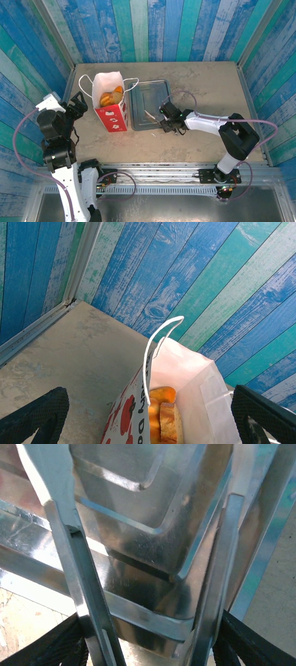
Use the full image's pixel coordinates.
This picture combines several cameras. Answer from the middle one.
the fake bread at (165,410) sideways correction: 3 cm to the right.
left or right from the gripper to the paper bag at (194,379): Right.
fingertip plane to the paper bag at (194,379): 22 cm.
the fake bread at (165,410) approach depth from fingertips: 14 cm.
